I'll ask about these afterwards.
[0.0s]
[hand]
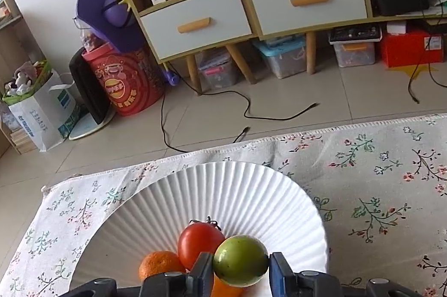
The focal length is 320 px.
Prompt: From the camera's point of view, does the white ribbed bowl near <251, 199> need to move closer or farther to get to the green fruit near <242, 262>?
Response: closer

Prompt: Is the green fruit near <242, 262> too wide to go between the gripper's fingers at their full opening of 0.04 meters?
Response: no

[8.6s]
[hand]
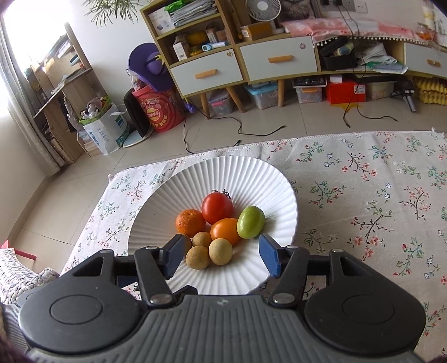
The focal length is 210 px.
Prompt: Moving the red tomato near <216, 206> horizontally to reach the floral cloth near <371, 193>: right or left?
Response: right

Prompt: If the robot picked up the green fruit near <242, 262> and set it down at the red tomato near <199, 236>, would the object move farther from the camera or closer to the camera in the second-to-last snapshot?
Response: farther

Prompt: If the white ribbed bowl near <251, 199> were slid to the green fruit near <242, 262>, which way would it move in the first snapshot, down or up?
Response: down

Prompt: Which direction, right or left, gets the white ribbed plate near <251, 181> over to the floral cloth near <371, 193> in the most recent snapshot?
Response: right

